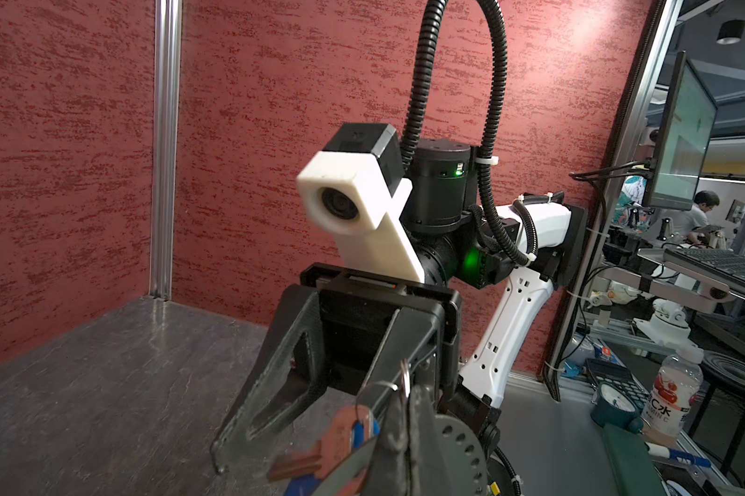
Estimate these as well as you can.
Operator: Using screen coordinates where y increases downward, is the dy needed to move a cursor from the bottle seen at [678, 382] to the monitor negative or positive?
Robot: negative
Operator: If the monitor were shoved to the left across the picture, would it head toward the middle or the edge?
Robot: the middle
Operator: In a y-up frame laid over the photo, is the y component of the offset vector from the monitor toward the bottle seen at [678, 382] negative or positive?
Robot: negative
